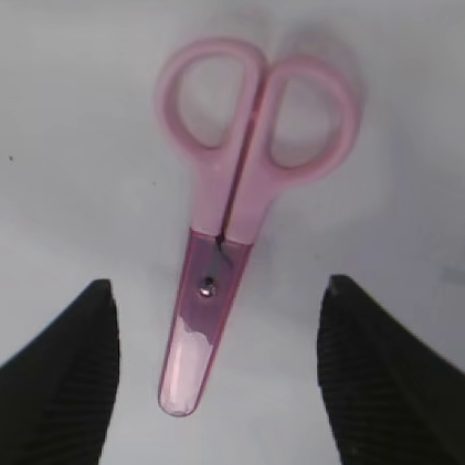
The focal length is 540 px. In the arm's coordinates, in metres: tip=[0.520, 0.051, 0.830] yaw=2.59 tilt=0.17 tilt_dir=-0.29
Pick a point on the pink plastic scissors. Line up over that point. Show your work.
Pink plastic scissors: at (234, 201)
Where the gripper would land: (235, 208)
Error right in the picture: about 0.000 m
Error up in the picture: about 0.002 m
Picture right, in the arm's axes = (cos(yaw), sin(yaw)) = (cos(2.59), sin(2.59)) = (-0.852, 0.524)
Picture up, in the arm's axes = (-sin(yaw), cos(yaw)) = (-0.524, -0.852)
Move = error right * picture right + error up * picture up = 0.000 * (-0.852, 0.524) + 0.002 * (-0.524, -0.852) = (-0.001, -0.002) m
Target = tip + move = (0.520, 0.051) + (-0.001, -0.002) = (0.519, 0.049) m
Length of the move = sqrt((-0.001)^2 + (-0.002)^2) = 0.002 m
Lined up already (within 0.02 m)? 0.002 < 0.02, so yes
